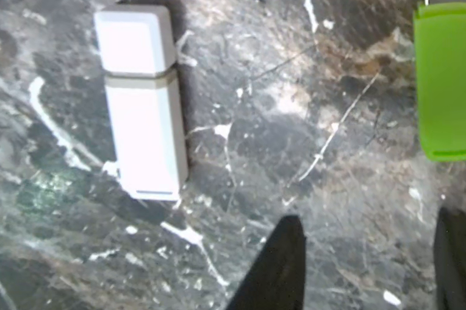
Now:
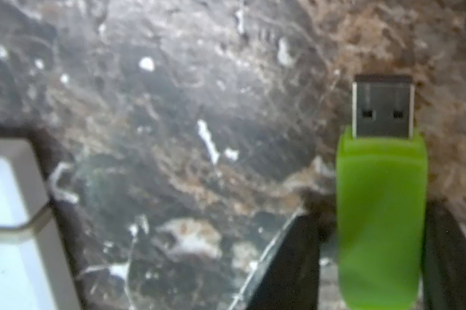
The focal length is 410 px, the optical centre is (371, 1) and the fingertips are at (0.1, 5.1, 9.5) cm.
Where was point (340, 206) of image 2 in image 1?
[417, 60]
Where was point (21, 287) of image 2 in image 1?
[154, 128]
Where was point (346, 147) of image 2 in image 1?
[421, 12]
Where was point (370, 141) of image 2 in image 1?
[439, 6]
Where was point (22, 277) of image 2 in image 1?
[156, 119]
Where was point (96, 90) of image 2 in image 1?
out of view
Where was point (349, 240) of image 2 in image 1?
[424, 89]
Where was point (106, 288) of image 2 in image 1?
[209, 147]
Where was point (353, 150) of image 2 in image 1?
[426, 13]
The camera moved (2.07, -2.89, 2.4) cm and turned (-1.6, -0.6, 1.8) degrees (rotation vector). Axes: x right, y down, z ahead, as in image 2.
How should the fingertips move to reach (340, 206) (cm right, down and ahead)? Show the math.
Match in image 1: (417, 60)
Lens distortion: small
With the camera's turn undone = (417, 60) rotated by (1.6, 0.6, -1.8) degrees = (423, 47)
Parallax in y = 47 - 206 = -159 px
Pixels from centre = 47 - 1 = 46 px
Depth = (focal length · move down - pixels from centre · move ahead) / parallax = (410 · (-2.89) - 46 · 2.4) / (-159) = (-1184.9 - 110.4) / (-159) = -1295.3 / (-159) = 8.1 cm
Right of the camera ≈ -0.6 cm
Down from the camera ≈ 3.8 cm
From the fingertips = (right, down, depth) - fingertips = (-0.6, 3.8, 8.1) - (0.1, 5.1, 9.5) = (-0.7, -1.3, -1.4) cm
Would the fingertips close on that exact spot? maybe
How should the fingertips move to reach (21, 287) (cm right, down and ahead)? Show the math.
Match in image 1: (154, 128)
Lens distortion: small
With the camera's turn undone = (154, 128) rotated by (1.6, 0.6, -1.8) degrees = (165, 121)
Parallax in y = 121 - 287 = -166 px
Pixels from centre = 121 - 1 = 120 px
Depth = (focal length · move down - pixels from centre · move ahead) / parallax = (410 · (-2.89) - 120 · 2.4) / (-166) = (-1184.9 - 288) / (-166) = -1472.9 / (-166) = 8.9 cm
Right of the camera ≈ -7.6 cm
Down from the camera ≈ 5.8 cm
From the fingertips = (right, down, depth) - fingertips = (-7.6, 5.8, 8.9) - (0.1, 5.1, 9.5) = (-7.7, 0.7, -0.6) cm
Would the fingertips close on that exact spot? no
